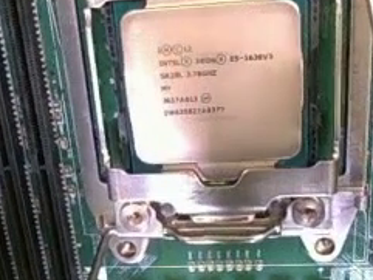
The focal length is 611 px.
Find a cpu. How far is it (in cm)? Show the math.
Location: (211, 68)
Endpoints: (126, 90), (303, 79)
Span in pixels = √((303 - 126)² + (90 - 79)²) = 177 px
True span ≈ 4.3 cm
Distance = focal length · true span / span in pixels = 611 · 4.3 / 177 = 14.8 cm
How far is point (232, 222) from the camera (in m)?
0.165
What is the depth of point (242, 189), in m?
0.158
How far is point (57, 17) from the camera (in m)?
0.152
